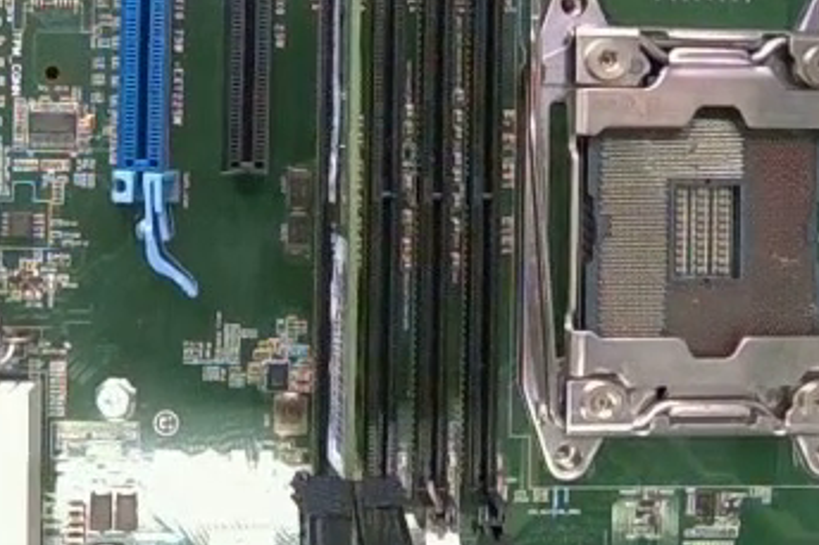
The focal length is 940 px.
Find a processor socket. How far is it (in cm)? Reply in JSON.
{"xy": [701, 165], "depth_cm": 19.3}
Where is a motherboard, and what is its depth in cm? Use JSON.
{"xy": [453, 39], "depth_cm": 19.3}
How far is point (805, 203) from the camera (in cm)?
19.5
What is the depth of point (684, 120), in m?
0.188
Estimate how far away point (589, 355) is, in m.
0.190
